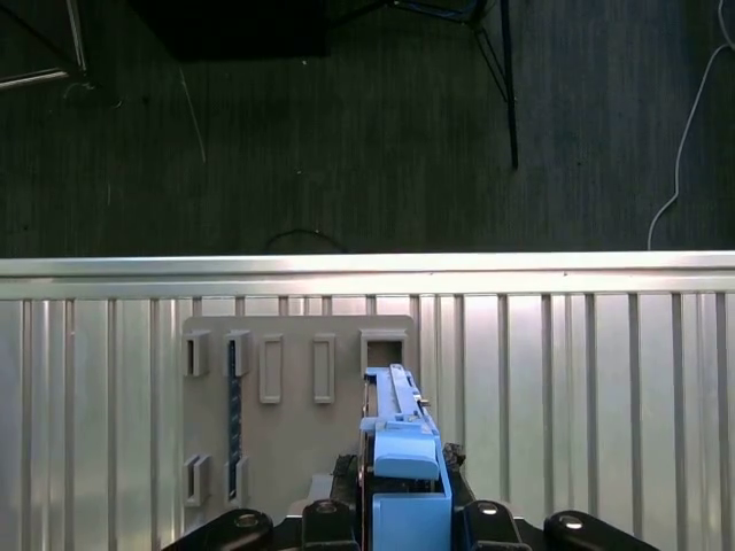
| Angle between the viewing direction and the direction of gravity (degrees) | 0 |
